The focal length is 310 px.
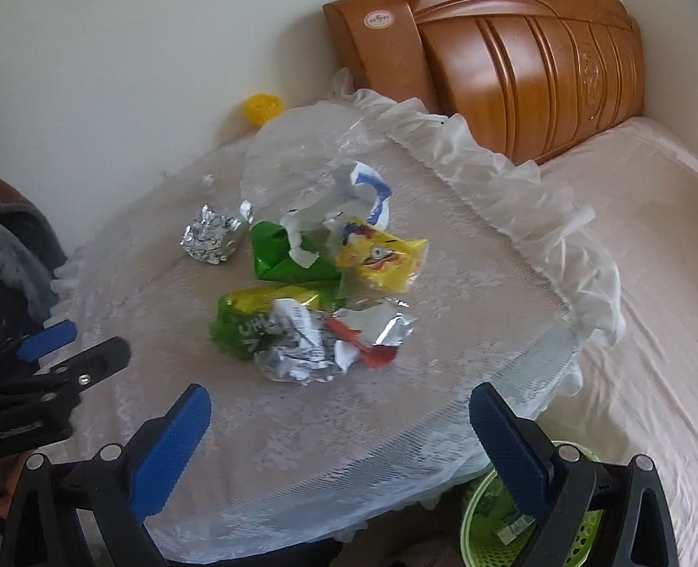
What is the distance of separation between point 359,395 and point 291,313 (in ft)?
0.261

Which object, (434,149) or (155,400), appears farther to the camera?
(434,149)

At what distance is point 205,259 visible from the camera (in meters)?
0.342

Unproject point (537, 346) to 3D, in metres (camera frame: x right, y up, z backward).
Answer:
(0.147, -0.047, -0.209)

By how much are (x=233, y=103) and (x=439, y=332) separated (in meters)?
0.549

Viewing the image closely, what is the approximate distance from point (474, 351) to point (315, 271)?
139 mm

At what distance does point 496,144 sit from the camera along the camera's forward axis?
611mm

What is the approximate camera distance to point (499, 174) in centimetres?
29.6

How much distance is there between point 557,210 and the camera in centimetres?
24.3

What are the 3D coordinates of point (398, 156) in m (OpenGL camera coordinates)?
(0.062, 0.157, -0.363)

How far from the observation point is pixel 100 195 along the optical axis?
0.477m

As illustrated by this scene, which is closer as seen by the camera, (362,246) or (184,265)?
(362,246)

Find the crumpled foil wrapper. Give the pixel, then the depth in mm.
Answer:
[325,345], 202 mm

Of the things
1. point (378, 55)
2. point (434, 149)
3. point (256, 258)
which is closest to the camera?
point (256, 258)

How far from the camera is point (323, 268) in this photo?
25.0 centimetres

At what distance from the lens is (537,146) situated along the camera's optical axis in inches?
26.47

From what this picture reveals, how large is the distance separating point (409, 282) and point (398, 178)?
144 millimetres

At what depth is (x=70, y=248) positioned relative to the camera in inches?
19.59
